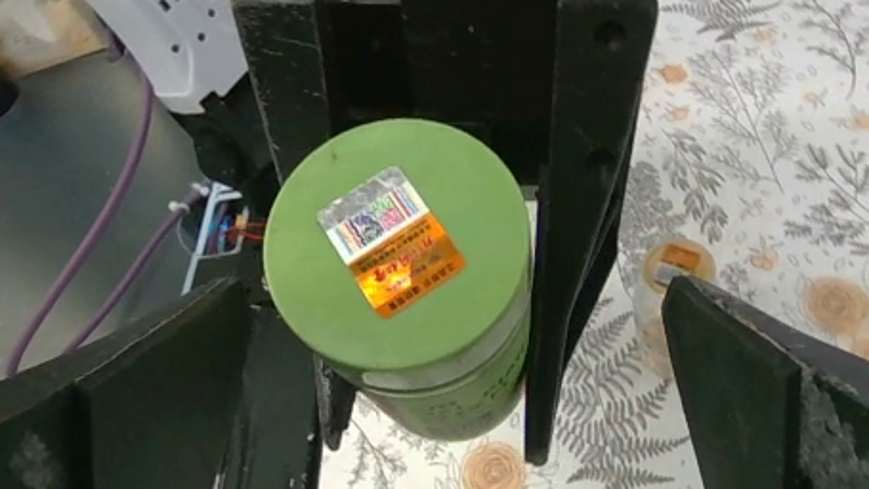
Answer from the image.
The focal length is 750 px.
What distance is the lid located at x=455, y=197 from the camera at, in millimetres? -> Depth: 137 millimetres.
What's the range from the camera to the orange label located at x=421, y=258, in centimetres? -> That's 13.2 centimetres.
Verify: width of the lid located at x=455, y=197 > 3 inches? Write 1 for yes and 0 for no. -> 0
